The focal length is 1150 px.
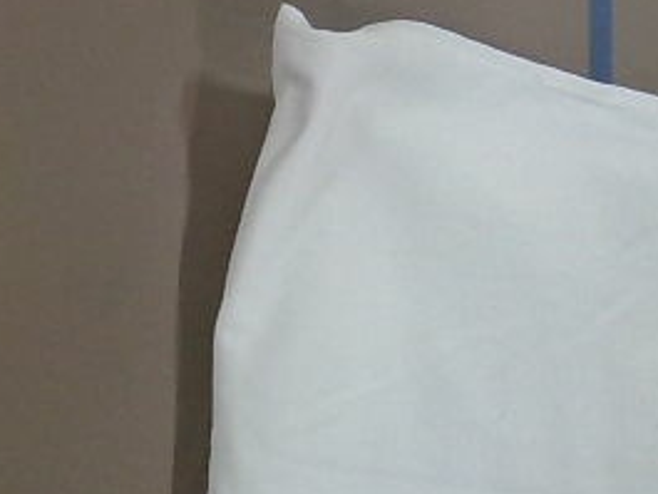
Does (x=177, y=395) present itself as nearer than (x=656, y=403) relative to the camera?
Yes

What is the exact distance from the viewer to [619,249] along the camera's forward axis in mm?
424

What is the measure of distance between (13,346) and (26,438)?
0.026m

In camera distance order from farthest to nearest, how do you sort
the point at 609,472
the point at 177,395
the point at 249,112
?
1. the point at 609,472
2. the point at 249,112
3. the point at 177,395

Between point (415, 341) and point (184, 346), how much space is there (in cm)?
7.8

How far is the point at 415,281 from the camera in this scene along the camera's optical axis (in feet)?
1.262

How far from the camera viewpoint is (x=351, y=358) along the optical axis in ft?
1.209

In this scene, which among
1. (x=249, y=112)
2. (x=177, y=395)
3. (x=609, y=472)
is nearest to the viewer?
(x=177, y=395)

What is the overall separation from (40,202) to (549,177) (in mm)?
182

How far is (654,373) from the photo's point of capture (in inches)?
16.50

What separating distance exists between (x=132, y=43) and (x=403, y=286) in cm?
11.7

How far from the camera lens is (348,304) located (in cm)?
37.2

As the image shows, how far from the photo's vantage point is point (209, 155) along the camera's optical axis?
14.25 inches

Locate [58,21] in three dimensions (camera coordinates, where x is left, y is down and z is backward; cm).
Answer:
(8.3, -7.0, -34.8)

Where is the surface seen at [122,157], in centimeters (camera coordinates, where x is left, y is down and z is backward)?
(6.3, -2.7, -34.9)

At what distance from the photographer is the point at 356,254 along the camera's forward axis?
37.7 centimetres

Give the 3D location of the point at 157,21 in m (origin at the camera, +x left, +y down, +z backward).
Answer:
(0.054, -0.072, -0.363)

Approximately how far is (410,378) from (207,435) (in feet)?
0.233

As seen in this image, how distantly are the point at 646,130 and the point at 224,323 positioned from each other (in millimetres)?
184

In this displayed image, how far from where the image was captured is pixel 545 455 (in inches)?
15.49

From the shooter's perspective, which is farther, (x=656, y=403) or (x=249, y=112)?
(x=656, y=403)

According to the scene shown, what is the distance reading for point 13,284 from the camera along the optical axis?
12.83 inches
